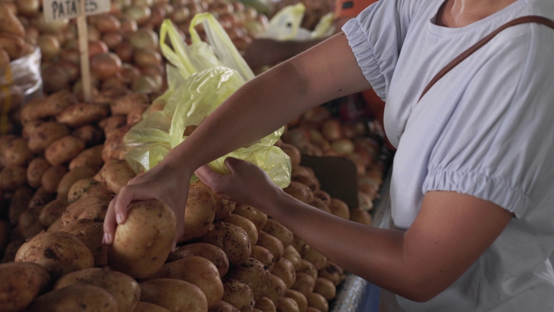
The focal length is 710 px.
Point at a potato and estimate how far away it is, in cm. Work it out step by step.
Pixel: (56, 253)
Endpoints: (19, 248), (93, 258)
Size in the image = sqrt((93 - 19)^2 + (258 - 248)^2) = 75 px
Real size ≈ 11.4 cm
Distance from the camera = focal length * real size / size in the image = 710 * 11.4 / 75 = 107.9 cm
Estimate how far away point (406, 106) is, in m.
1.181
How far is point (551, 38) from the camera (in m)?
0.996
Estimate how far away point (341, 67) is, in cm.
128.7
